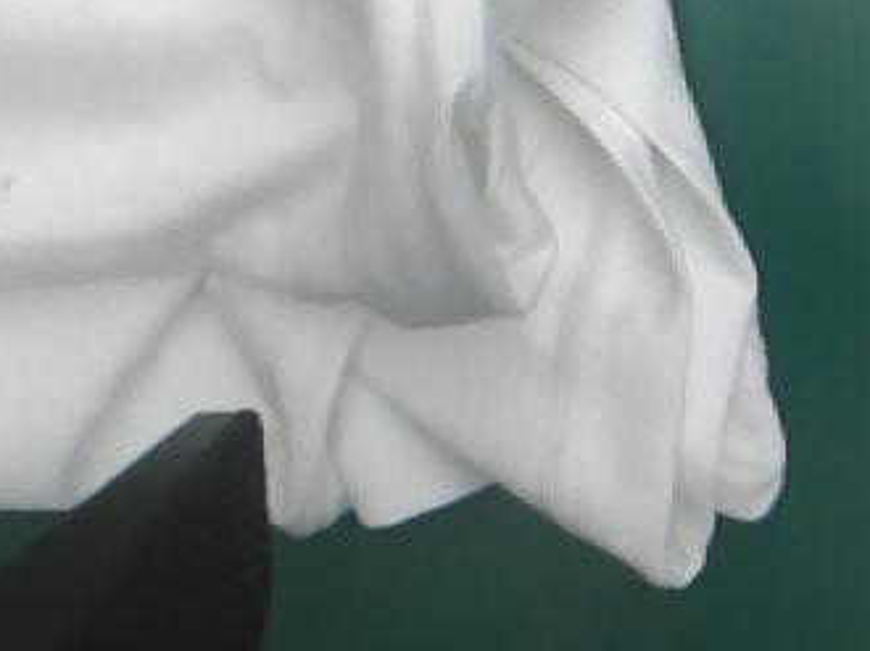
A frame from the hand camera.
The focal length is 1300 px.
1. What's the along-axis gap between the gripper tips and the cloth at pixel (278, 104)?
0.089 m
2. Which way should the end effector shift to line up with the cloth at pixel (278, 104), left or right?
left
